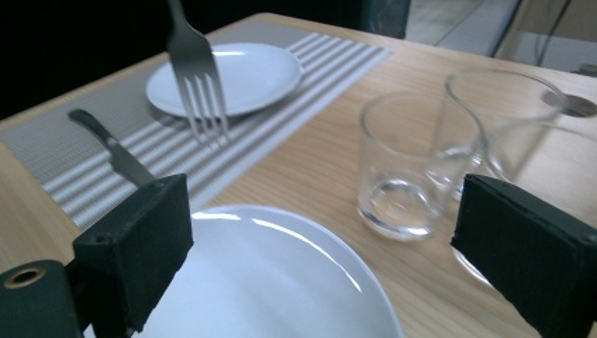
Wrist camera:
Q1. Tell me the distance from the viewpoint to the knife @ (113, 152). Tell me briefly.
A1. The knife @ (113, 152) is at a depth of 319 mm.

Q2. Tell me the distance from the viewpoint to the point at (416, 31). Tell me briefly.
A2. The point at (416, 31) is at a depth of 2205 mm.

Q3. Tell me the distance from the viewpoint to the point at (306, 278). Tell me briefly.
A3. The point at (306, 278) is at a depth of 199 mm.

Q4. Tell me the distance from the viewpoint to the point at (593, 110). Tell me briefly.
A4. The point at (593, 110) is at a depth of 326 mm.

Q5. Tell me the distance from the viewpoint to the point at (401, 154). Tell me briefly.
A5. The point at (401, 154) is at a depth of 168 mm.

